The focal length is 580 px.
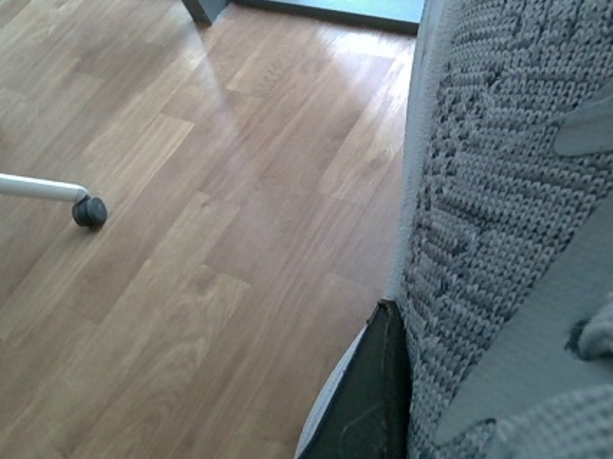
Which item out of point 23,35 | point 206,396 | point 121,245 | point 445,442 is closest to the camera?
point 445,442

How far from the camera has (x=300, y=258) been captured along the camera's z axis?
33.93 inches

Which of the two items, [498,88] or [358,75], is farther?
[358,75]

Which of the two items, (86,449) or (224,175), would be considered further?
(224,175)

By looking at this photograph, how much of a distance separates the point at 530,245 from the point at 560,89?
20 mm

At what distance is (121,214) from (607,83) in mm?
1044

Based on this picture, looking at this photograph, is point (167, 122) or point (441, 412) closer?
point (441, 412)

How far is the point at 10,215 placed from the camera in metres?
1.141

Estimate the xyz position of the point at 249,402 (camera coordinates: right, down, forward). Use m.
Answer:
(-0.073, 0.225, 0.771)

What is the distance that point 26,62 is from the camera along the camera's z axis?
1.454 meters

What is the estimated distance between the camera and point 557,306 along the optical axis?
63 millimetres

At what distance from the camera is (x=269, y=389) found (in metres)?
0.771

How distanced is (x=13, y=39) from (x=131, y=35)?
394 mm

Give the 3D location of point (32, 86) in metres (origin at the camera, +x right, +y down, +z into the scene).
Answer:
(-0.642, -0.337, 1.379)

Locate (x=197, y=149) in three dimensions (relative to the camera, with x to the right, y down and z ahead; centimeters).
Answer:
(-19.9, -14.8, 107.2)

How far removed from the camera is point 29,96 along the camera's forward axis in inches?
53.49

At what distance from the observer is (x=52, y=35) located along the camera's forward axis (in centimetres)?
149.6

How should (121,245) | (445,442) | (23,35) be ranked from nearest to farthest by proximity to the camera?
(445,442) < (121,245) < (23,35)

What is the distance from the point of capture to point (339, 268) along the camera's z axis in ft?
2.722

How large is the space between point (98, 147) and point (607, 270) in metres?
1.212

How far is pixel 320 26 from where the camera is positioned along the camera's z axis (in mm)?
1162

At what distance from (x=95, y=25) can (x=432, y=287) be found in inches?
62.00

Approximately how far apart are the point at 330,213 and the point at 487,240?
0.821 meters
